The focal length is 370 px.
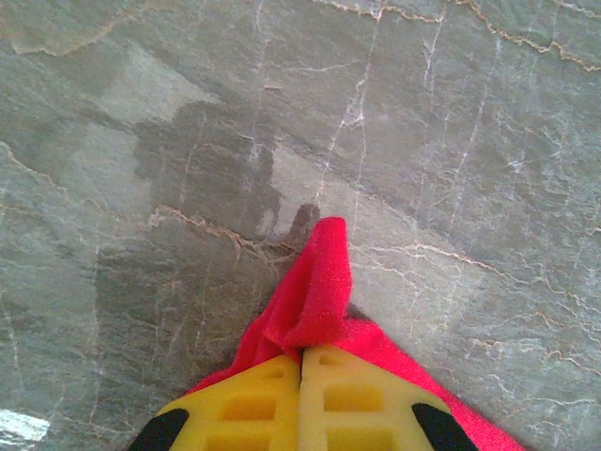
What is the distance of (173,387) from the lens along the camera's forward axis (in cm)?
9.2

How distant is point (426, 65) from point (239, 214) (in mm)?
59

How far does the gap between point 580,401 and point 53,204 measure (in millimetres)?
169

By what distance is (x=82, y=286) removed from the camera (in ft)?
0.271

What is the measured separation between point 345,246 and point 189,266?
38mm

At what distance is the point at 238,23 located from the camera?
8.0 centimetres

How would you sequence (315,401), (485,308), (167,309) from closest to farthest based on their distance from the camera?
(315,401) → (167,309) → (485,308)

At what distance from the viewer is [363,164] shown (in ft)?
0.302

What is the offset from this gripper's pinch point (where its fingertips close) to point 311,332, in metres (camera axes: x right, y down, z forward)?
(0.002, -0.010, -0.007)

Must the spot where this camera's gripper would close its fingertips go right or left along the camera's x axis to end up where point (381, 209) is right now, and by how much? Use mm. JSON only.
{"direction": "right", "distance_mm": 21}

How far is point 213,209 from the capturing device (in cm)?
8.6

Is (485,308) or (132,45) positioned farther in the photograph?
(485,308)

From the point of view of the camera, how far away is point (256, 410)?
71mm

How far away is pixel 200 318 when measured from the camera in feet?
0.295

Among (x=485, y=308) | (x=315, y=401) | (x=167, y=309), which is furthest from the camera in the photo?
(x=485, y=308)

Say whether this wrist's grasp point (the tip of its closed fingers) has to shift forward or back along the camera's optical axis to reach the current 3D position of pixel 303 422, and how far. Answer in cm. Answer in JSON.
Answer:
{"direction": "back", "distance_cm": 3.5}

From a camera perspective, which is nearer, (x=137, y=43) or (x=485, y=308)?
(x=137, y=43)

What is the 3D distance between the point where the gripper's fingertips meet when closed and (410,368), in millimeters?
34

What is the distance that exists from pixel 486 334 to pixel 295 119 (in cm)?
8.5

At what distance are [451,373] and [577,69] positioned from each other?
93 millimetres

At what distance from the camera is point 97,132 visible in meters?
0.078

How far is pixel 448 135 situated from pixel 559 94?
3.6cm

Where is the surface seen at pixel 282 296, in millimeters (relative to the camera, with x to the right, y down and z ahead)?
(-3, 17, 91)

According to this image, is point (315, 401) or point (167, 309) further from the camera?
point (167, 309)

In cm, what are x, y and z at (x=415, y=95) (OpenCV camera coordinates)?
(3.0, -3.3, 9.2)

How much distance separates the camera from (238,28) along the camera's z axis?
0.262ft

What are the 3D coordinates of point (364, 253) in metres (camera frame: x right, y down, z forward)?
(0.018, 0.007, 0.097)
